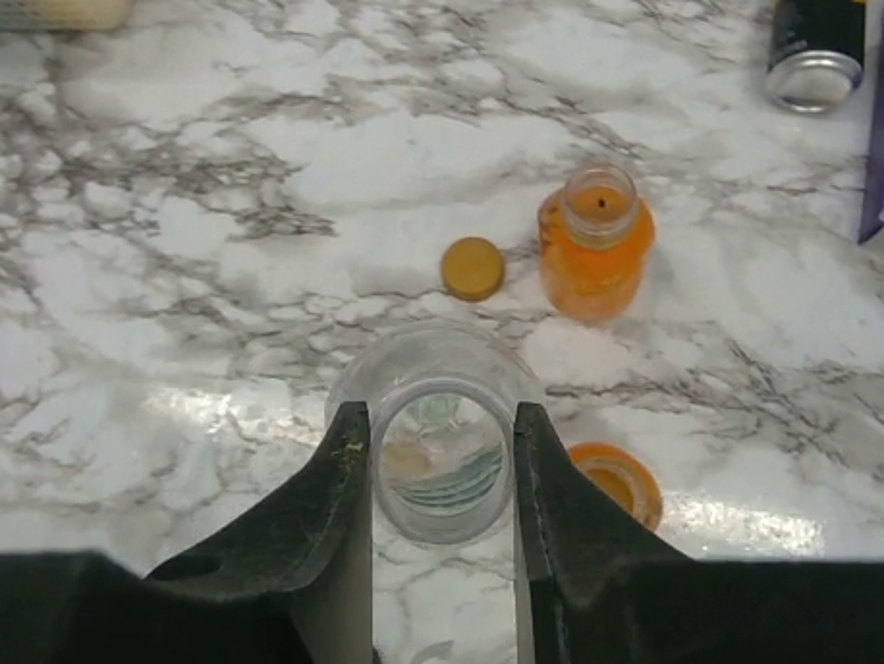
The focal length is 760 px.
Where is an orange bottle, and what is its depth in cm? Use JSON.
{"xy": [597, 226], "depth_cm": 36.4}
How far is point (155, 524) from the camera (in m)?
0.450
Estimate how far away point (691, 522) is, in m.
0.429
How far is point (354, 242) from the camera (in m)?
0.494
